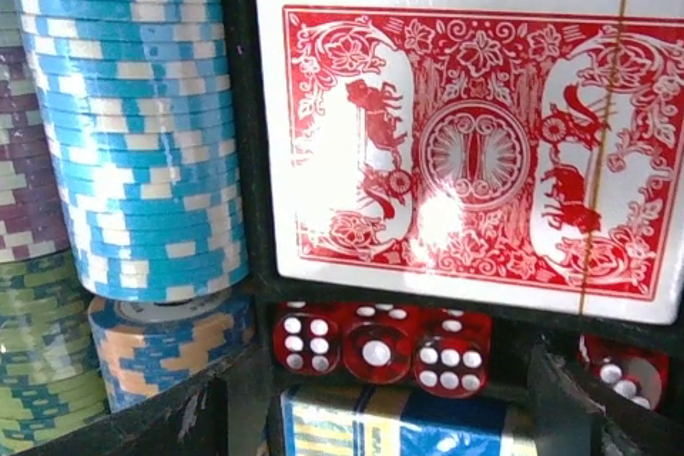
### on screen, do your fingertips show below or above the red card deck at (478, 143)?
below

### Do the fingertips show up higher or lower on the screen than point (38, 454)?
higher

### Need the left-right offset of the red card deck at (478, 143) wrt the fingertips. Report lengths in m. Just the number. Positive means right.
+0.017

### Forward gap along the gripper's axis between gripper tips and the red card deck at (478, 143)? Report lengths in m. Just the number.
0.019

